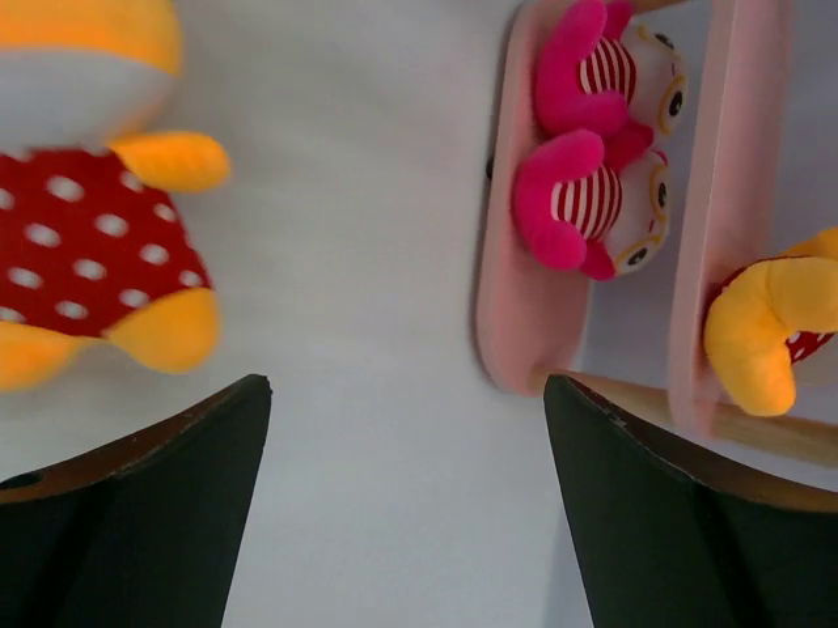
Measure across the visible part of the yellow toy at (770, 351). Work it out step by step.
Physical span ≈ 9.4 cm
Endpoints: (770, 259), (770, 415)
Span in pixels = 415 − 259 = 156 px
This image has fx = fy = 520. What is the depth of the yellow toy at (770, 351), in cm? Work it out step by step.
Depth = focal length × physical span ÷ span in pixels = 520 × 9.4 ÷ 156 = 31.3 cm
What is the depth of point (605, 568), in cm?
10.5
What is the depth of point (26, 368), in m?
0.202
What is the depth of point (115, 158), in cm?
19.6
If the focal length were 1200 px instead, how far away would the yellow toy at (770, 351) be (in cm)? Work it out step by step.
Depth = focal length × physical span ÷ span in pixels = 1200 × 9.4 ÷ 156 = 72.3 cm
